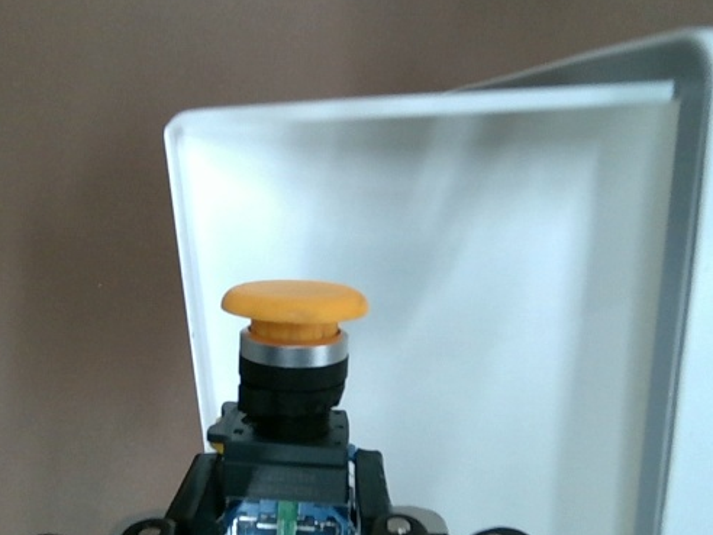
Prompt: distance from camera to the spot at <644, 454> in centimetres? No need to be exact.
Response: I'd estimate 22 cm.

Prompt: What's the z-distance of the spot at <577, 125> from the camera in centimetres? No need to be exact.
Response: I'd say 20 cm.

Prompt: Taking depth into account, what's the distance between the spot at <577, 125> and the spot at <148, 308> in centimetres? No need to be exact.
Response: It's about 36 cm.

